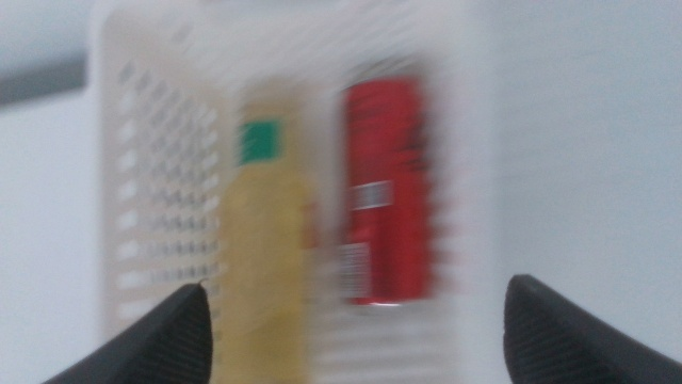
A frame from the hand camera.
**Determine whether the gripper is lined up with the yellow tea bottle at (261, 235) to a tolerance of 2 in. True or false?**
false

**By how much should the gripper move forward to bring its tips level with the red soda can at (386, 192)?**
7.1 in

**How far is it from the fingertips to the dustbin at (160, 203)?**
8.2 in

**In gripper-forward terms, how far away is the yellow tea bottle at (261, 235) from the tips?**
7.2 in

